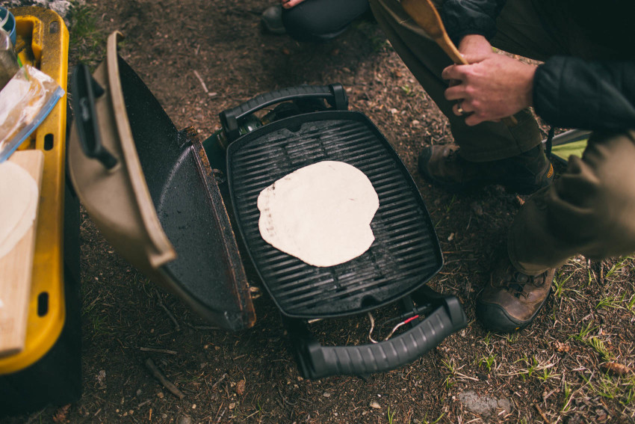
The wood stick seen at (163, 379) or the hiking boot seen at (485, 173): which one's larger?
hiking boot

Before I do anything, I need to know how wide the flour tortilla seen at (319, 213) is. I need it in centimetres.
23

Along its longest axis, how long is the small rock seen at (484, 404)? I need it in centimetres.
11

